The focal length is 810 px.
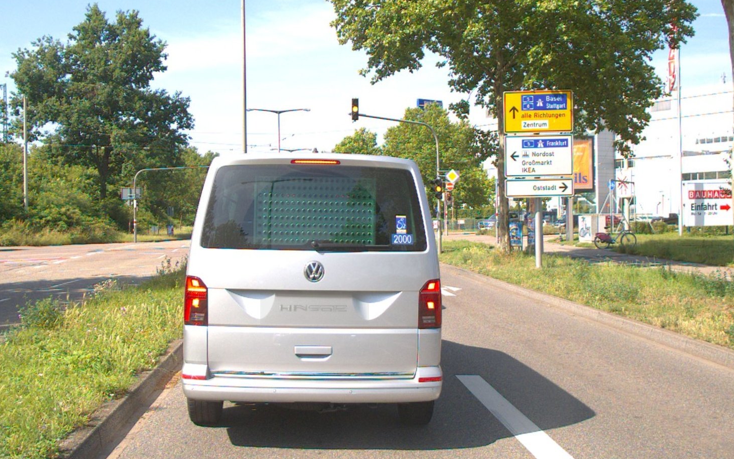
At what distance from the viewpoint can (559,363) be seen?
9.01 meters

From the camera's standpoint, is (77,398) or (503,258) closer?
(77,398)

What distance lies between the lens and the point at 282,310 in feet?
17.6

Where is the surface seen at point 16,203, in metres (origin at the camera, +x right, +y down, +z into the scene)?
(-24.05, -1.71, 54.73)

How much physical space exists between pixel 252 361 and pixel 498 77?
23177 millimetres

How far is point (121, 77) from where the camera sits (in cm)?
7398

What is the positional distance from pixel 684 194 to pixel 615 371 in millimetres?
34646

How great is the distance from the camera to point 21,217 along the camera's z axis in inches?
2117

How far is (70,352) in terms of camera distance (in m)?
7.16

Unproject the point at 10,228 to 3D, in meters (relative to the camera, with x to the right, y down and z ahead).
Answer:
(-23.09, -0.05, 51.66)

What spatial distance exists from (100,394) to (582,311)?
32.1ft

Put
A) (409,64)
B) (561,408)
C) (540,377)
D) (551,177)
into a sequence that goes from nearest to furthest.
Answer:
1. (561,408)
2. (540,377)
3. (551,177)
4. (409,64)

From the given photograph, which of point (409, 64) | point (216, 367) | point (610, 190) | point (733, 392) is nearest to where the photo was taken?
point (216, 367)

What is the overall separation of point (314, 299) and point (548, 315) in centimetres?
894

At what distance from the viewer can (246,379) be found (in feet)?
17.6

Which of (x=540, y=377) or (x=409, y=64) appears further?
(x=409, y=64)

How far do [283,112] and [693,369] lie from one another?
60.3 meters

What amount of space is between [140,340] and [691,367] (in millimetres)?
5903

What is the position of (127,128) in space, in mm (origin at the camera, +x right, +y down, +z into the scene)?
(-22375, -8987, 74987)

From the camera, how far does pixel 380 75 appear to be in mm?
25849

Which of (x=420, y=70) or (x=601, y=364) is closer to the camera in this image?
(x=601, y=364)

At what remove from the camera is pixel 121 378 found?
640 cm

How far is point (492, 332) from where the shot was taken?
1141 cm
